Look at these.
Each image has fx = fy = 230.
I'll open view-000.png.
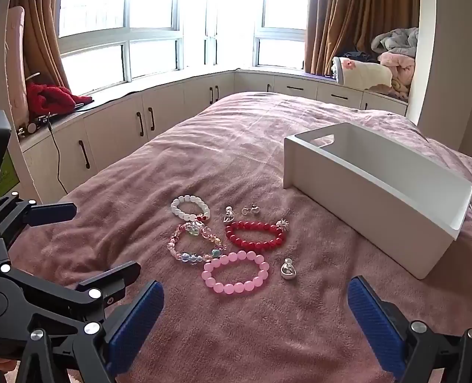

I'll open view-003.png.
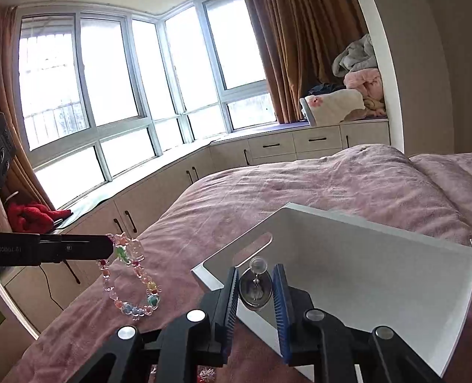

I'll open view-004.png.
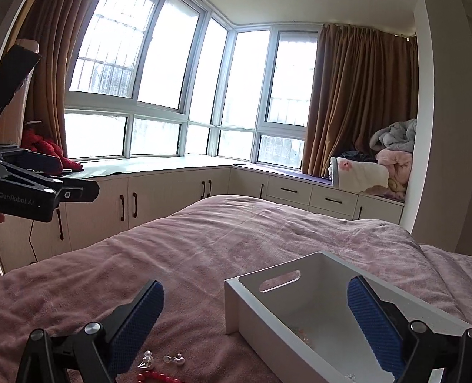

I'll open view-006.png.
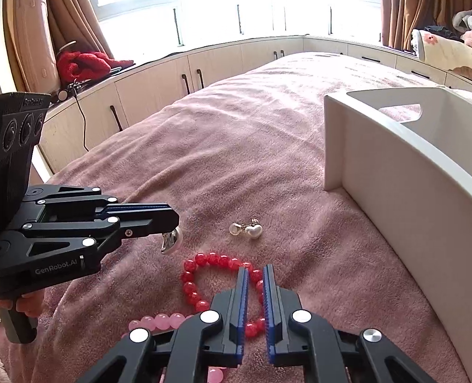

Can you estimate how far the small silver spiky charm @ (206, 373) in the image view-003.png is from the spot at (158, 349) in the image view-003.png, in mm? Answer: About 224 millimetres
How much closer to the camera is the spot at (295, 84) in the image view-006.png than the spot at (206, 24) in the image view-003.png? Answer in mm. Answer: 1584 millimetres
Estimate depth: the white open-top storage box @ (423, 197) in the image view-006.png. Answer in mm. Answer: About 96 millimetres
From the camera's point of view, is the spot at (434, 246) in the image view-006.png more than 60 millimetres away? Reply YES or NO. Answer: YES
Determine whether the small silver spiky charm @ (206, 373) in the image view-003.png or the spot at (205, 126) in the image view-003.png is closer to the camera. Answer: The small silver spiky charm @ (206, 373) in the image view-003.png
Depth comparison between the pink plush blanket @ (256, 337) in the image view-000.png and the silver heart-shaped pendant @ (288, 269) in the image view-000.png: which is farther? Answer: The silver heart-shaped pendant
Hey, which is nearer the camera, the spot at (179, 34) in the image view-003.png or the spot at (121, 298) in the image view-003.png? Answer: The spot at (121, 298) in the image view-003.png
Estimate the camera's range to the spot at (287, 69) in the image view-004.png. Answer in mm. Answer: About 2230 millimetres
